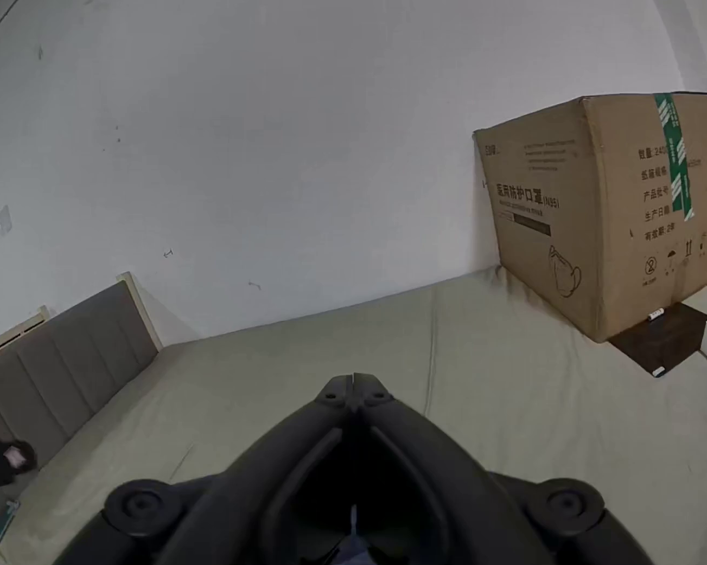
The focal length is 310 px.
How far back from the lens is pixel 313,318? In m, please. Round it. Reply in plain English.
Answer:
Pixel 313,318 lies at roughly 1.12 m from the camera.
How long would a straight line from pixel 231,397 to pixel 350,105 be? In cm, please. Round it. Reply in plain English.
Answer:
The Euclidean distance from pixel 231,397 to pixel 350,105 measures 97 cm.
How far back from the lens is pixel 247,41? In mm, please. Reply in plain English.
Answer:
Seen from the camera, pixel 247,41 lies at a depth of 837 mm.
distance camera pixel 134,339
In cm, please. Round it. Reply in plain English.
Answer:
Pixel 134,339 appears at a camera distance of 108 cm.
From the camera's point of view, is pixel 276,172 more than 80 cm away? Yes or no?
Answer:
Yes
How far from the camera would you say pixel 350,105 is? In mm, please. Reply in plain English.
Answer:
The estimated depth of pixel 350,105 from the camera is 922 mm.
